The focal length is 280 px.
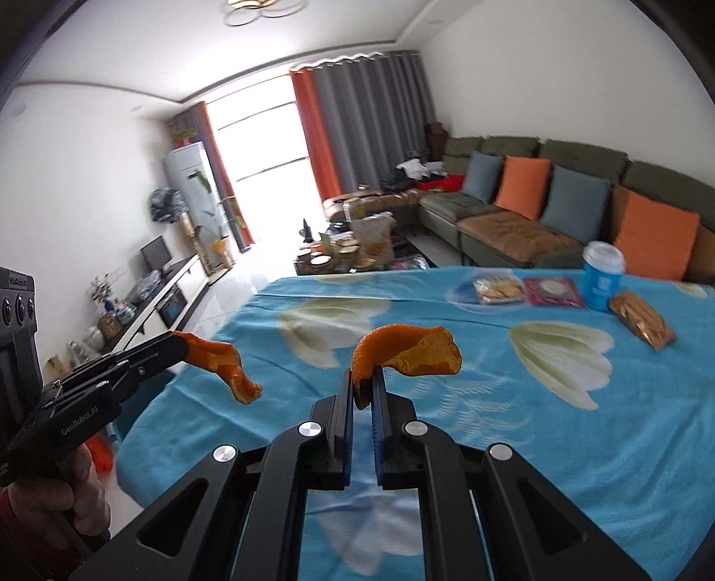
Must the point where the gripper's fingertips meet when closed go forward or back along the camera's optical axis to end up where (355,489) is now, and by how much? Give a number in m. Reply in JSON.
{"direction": "forward", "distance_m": 0.043}

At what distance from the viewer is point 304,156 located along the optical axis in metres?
3.28

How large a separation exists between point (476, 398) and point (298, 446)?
18.9 cm

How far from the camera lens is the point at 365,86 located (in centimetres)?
268.1

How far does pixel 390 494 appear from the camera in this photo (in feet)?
0.54

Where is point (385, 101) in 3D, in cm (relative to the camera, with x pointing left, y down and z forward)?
(-34.0, -272.4, 281.4)

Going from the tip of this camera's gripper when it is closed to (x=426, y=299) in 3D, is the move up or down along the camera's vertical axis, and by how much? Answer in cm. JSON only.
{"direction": "up", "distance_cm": 5.0}

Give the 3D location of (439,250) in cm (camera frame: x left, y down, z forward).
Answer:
(-61.0, -45.4, 200.8)

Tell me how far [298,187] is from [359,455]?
3889mm

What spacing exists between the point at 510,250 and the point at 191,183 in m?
3.35

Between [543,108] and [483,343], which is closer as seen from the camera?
[483,343]

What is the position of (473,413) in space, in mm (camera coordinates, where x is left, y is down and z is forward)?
(-95, 86, 205)

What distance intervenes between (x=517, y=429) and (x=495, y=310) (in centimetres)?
16.1

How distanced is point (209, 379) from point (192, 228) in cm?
317.6

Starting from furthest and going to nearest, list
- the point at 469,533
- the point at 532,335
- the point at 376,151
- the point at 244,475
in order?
the point at 376,151
the point at 532,335
the point at 244,475
the point at 469,533

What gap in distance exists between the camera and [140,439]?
0.752 ft

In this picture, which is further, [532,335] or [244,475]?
[532,335]

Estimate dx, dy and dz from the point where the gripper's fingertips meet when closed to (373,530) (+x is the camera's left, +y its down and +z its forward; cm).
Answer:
(-0.8, 11.3, 1.3)

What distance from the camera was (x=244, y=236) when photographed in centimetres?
345.6

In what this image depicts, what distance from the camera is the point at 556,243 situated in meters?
1.03

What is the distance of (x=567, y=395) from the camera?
0.605ft

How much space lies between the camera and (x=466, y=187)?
77.77 inches

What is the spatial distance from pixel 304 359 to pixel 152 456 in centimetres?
22.5

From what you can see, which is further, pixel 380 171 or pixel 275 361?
pixel 380 171

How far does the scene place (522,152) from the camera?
1472 millimetres

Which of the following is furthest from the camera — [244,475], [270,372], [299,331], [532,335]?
[299,331]

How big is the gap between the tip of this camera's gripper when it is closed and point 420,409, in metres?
0.12
